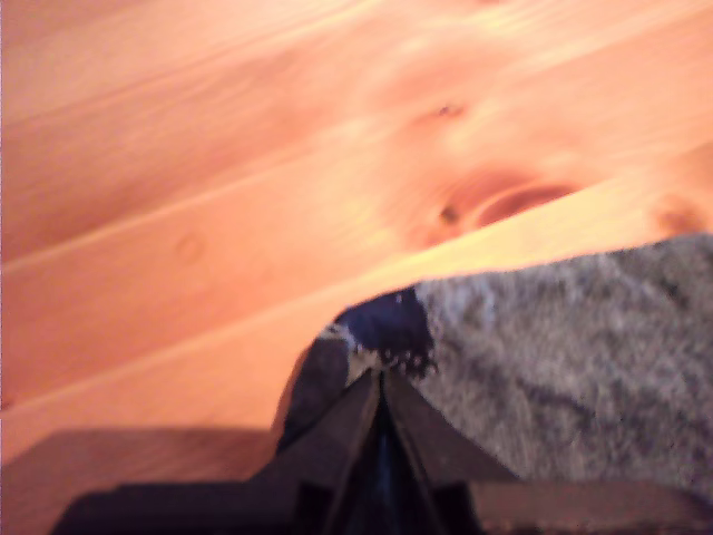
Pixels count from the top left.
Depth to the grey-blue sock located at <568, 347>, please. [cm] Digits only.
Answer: 13.8
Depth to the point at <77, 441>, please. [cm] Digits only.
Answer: 14.4
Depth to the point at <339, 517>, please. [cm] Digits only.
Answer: 7.8
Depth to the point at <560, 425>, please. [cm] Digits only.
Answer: 13.2
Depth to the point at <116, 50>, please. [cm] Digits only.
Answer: 19.5
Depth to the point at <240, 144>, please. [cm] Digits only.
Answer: 17.6
